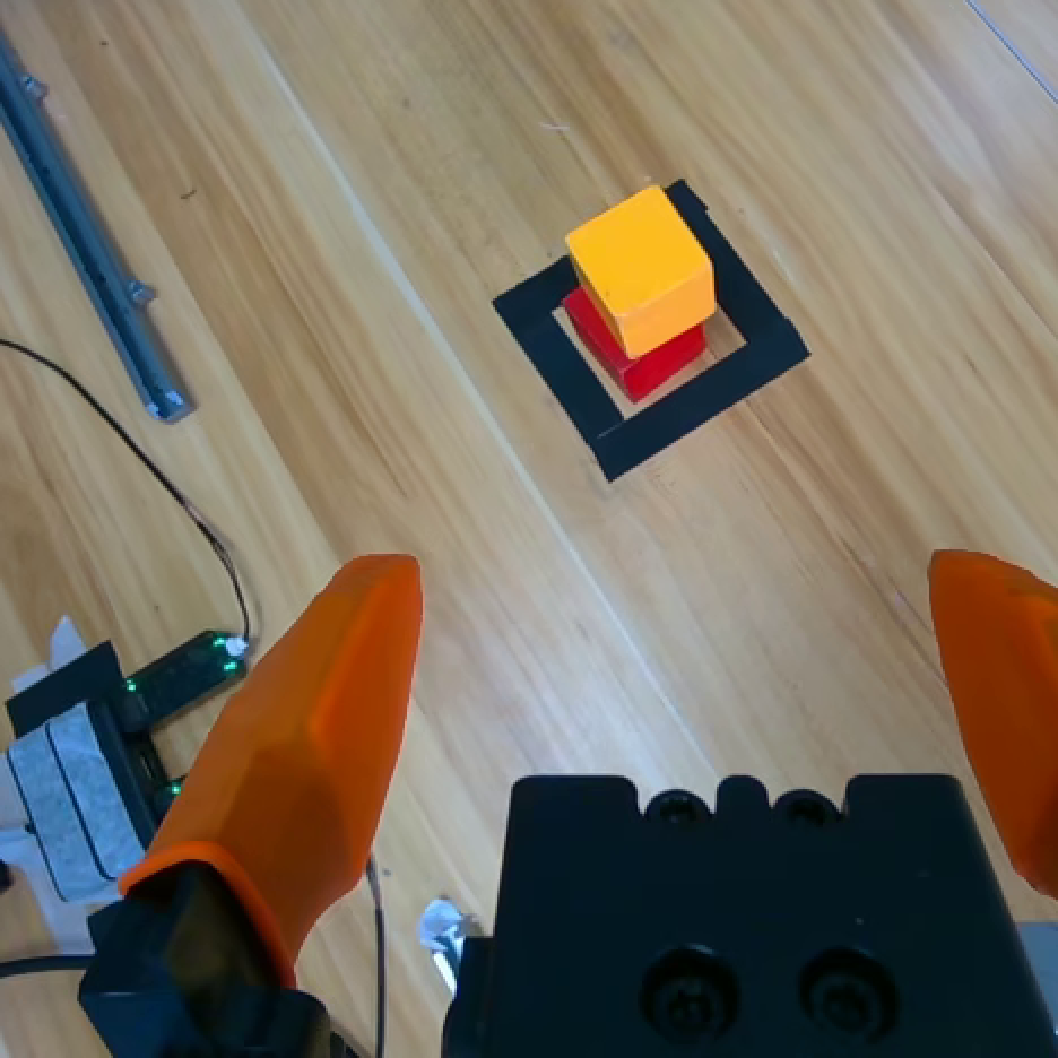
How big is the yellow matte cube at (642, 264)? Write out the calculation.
True size ≈ 4.9 cm
Edges: (611, 211), (682, 332)
Apparent size = √((682 - 611)² + (332 - 211)²) = 140 px
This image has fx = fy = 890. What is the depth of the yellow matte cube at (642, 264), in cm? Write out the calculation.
Distance from the camera = focal length × true size / apparent size = 890 × 4.9 / 140 = 31.1 cm
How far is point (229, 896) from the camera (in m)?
0.085
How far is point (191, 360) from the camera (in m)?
0.413
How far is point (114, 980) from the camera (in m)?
0.073
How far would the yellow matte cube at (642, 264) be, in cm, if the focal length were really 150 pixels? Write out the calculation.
Distance from the camera = focal length × true size / apparent size = 150 × 4.9 / 140 = 5.2 cm
